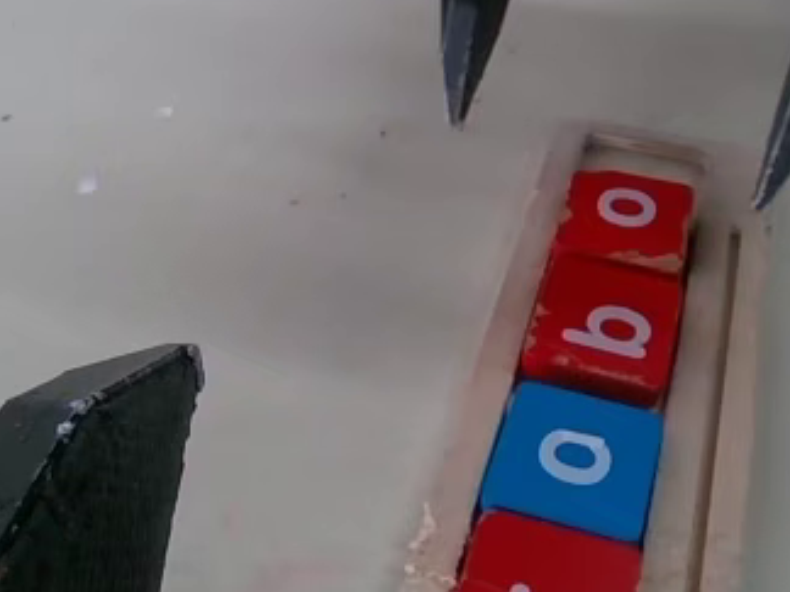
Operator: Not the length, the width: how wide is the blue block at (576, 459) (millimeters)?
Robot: 31 mm
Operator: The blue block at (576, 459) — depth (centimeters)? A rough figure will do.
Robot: 18 cm
